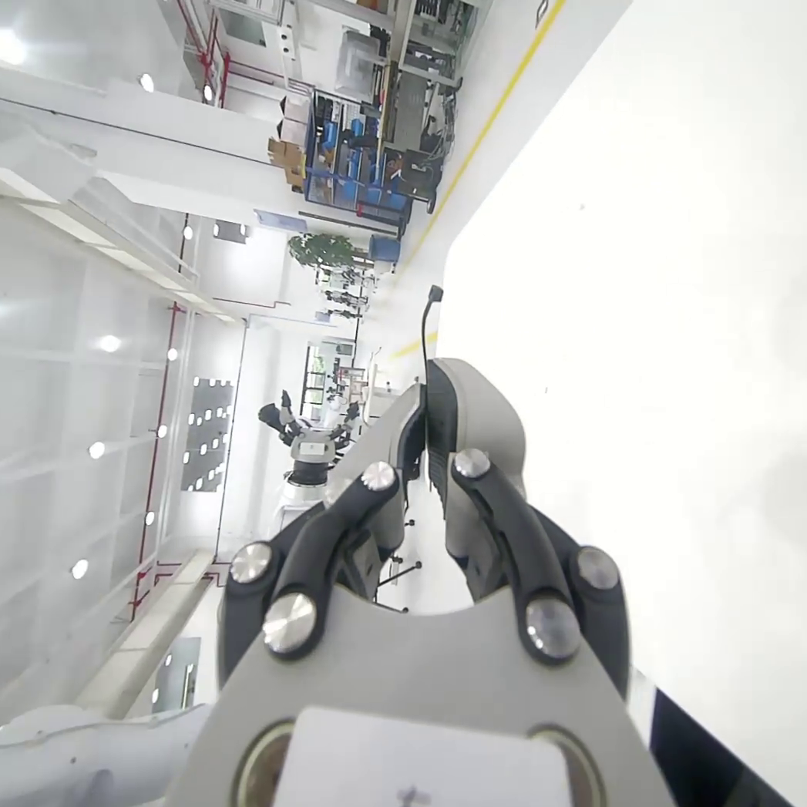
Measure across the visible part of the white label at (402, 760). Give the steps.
Real span ≈ 3.5 cm
Endpoints: (286, 760), (564, 760)
Span in the image = 564 − 286 = 278 px
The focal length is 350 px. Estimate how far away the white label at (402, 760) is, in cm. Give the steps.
Depth = focal length × real span / span in the image = 350 × 3.5 / 278 = 4.4 cm
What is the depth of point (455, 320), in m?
0.756
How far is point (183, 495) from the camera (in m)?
6.285
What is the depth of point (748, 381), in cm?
20.4
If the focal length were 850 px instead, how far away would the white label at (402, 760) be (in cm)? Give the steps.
Depth = focal length × real span / span in the image = 850 × 3.5 / 278 = 10.7 cm
